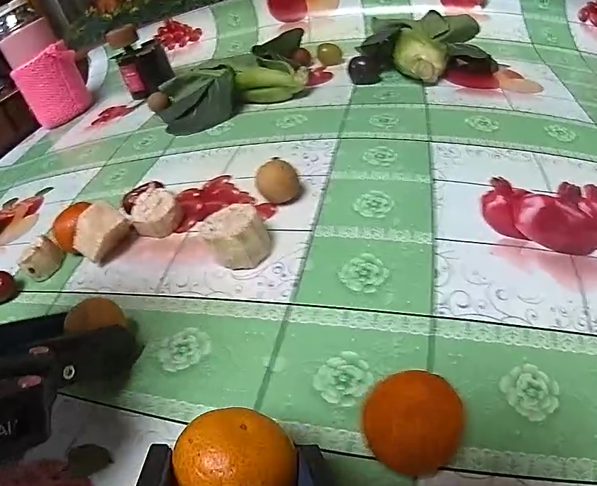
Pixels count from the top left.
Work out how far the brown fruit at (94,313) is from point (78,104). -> 44.3 centimeters.
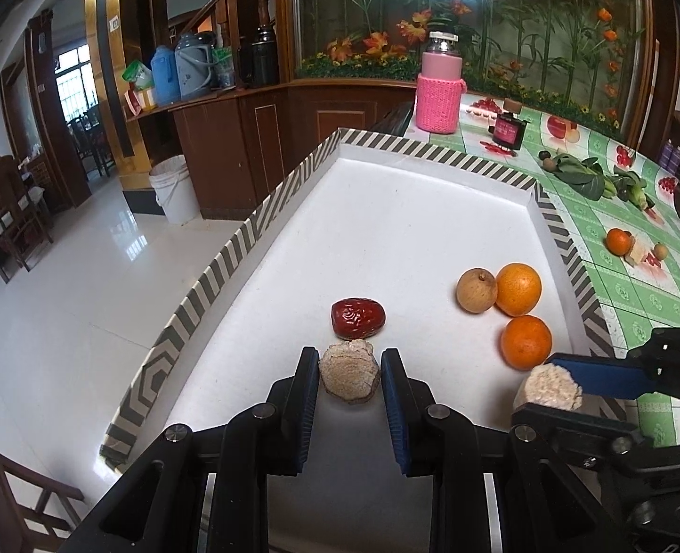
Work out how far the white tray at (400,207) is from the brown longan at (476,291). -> 11.6 centimeters.
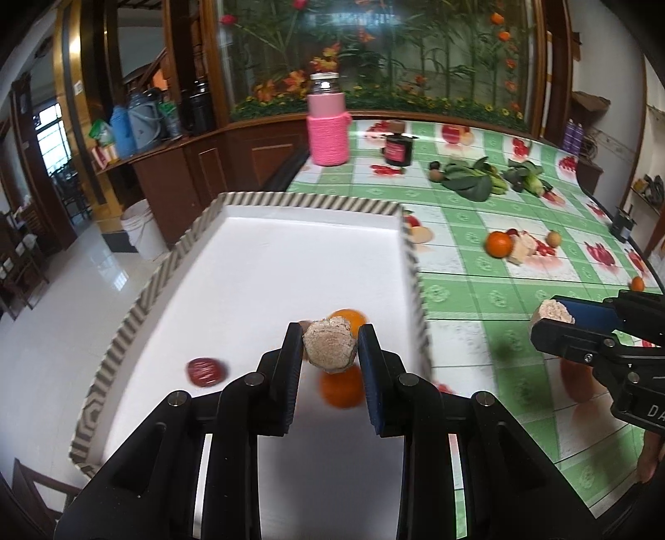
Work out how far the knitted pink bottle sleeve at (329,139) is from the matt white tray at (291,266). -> 30.6 centimeters.
